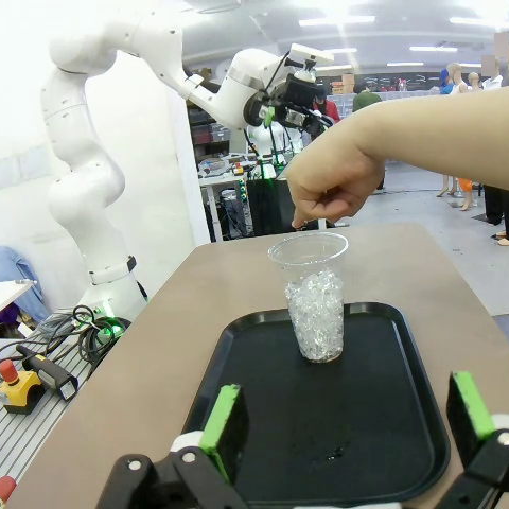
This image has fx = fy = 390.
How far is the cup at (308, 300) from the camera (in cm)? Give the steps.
True size ≈ 15.1 cm
Endpoints: (308, 233), (308, 360)
Size in the image = 360 - 233 = 127 px
Distance from the camera = focal length × true size / size in the image = 390 × 15.1 / 127 = 46.4 cm
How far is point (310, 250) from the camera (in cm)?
44.0
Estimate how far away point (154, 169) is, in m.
1.79
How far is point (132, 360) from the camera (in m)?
0.52
